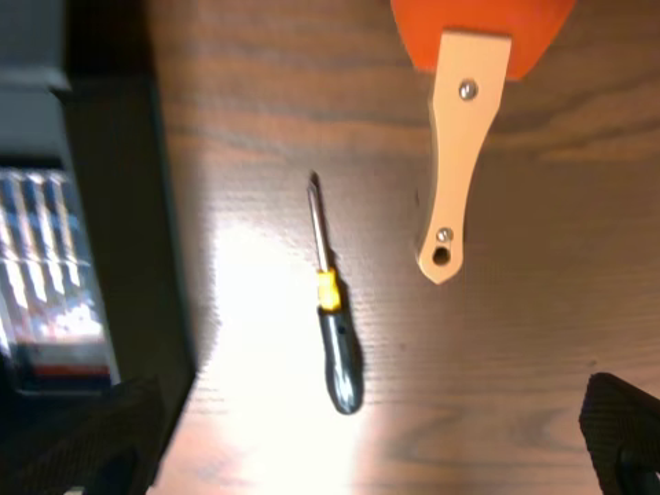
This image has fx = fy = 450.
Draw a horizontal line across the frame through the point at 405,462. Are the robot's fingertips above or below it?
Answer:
above
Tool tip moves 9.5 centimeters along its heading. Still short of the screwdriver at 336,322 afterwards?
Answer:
yes
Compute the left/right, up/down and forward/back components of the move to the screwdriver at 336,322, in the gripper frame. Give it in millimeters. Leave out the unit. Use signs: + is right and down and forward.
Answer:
(-20, 74, 141)
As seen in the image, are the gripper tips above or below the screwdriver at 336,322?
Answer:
below
